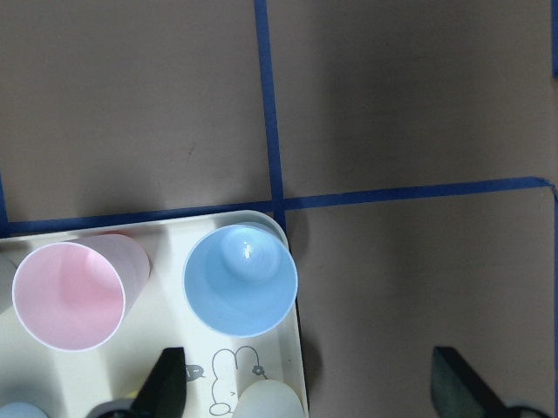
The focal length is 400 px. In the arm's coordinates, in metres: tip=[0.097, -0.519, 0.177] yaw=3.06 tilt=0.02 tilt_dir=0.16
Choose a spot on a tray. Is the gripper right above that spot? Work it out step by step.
Tray: at (64, 383)
Going straight down, the gripper lands at: (299, 255)
Offset right in the picture: about -0.205 m
Offset up in the picture: about -0.112 m
Picture right, in the arm's axes = (cos(yaw), sin(yaw)) = (cos(3.06), sin(3.06)) = (-0.997, 0.082)
Picture up, in the arm's axes = (-sin(yaw), cos(yaw)) = (-0.082, -0.997)
Move = offset right * picture right + offset up * picture up = -0.205 * (-0.997, 0.082) + (-0.112) * (-0.082, -0.997) = (0.214, 0.095) m
Target = tip + move = (0.097, -0.519) + (0.214, 0.095) = (0.311, -0.424) m
Length of the move = sqrt(0.214^2 + 0.095^2) = 0.234 m
Lined up (within 0.02 m)? 0.234 >= 0.02, so no
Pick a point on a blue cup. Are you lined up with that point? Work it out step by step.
Blue cup: at (241, 278)
Going straight down, the gripper lands at: (299, 255)
Offset right in the picture: about -0.048 m
Offset up in the picture: about -0.016 m
Picture right, in the arm's axes = (cos(yaw), sin(yaw)) = (cos(3.06), sin(3.06)) = (-0.997, 0.082)
Picture up, in the arm's axes = (-sin(yaw), cos(yaw)) = (-0.082, -0.997)
Move = offset right * picture right + offset up * picture up = -0.048 * (-0.997, 0.082) + (-0.016) * (-0.082, -0.997) = (0.049, 0.012) m
Target = tip + move = (0.097, -0.519) + (0.049, 0.012) = (0.146, -0.507) m
Length of the move = sqrt(0.049^2 + 0.012^2) = 0.050 m
Lined up (within 0.02 m)? 0.050 >= 0.02, so no
